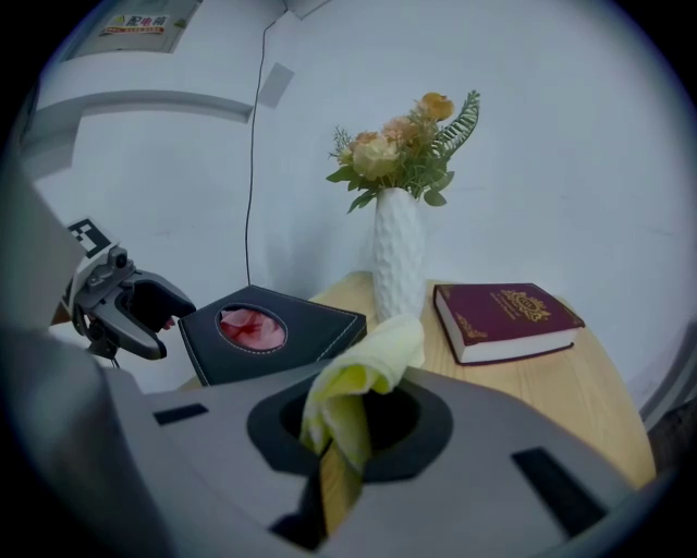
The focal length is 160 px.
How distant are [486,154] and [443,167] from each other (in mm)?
296

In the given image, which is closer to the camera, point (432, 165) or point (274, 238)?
point (432, 165)

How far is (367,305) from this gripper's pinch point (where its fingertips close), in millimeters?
230

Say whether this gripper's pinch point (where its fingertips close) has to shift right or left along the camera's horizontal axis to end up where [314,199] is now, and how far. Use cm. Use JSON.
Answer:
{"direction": "left", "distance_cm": 14.0}

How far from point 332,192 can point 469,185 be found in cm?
39.8

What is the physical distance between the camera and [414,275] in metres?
0.193

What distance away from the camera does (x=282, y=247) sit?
0.697 metres

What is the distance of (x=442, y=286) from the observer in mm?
278

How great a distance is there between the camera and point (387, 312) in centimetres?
22.1

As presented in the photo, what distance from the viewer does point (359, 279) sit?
0.467 metres

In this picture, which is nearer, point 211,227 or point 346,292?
point 346,292

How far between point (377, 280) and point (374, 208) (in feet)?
1.005

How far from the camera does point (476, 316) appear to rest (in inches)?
7.45

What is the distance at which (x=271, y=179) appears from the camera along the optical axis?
61.3 centimetres

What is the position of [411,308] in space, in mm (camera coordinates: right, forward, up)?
(75, 211, -42)

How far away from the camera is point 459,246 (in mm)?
356

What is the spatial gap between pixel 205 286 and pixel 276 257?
329mm

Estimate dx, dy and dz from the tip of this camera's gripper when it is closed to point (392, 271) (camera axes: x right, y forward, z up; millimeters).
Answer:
(52, 87, 60)

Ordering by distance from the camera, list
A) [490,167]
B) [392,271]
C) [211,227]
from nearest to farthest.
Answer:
1. [392,271]
2. [490,167]
3. [211,227]

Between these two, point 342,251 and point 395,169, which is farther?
point 342,251

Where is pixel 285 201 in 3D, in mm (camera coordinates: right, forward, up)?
(-284, 609, 314)

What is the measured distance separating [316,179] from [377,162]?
1.510ft

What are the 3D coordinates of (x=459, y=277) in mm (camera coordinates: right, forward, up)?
(262, 374, 0)

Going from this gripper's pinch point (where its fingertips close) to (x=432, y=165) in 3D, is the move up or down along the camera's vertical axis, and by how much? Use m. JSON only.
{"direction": "up", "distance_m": 0.161}

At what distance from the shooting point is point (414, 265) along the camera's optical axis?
18.9cm

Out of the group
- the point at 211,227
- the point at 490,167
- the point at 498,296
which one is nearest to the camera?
the point at 498,296

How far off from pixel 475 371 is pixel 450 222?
322 millimetres
